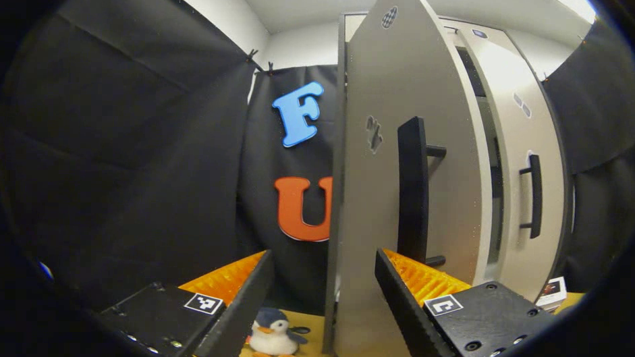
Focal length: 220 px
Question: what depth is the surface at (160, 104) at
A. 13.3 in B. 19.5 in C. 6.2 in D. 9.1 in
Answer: B

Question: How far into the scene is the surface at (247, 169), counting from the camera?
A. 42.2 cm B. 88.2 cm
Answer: B

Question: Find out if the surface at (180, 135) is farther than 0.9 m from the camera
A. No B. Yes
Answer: A

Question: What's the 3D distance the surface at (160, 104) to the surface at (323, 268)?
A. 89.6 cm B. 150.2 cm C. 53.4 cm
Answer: A

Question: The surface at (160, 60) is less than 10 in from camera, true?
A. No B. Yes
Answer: A

